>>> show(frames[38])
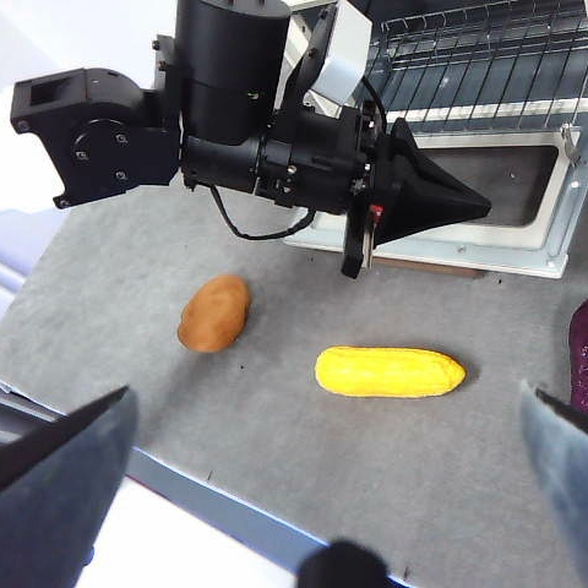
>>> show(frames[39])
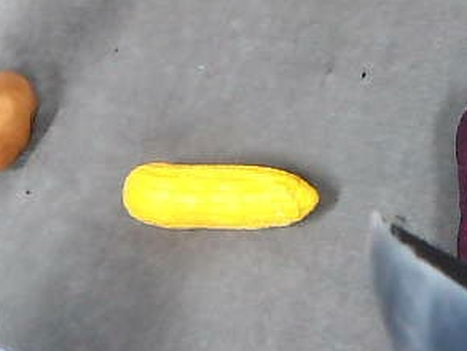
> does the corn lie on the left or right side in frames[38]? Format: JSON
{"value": "right"}
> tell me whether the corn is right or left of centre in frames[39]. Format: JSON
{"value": "left"}
